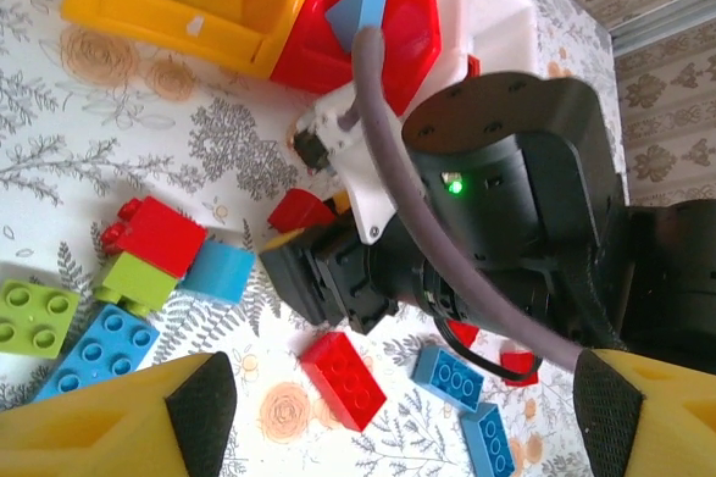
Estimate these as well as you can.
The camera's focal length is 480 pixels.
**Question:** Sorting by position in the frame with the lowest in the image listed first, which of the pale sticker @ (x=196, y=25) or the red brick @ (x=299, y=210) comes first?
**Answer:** the red brick

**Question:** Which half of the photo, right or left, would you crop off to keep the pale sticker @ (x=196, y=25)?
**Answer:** right

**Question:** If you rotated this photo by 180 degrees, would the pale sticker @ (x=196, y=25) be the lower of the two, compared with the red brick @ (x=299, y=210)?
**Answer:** yes

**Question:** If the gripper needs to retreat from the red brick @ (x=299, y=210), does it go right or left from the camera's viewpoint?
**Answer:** right

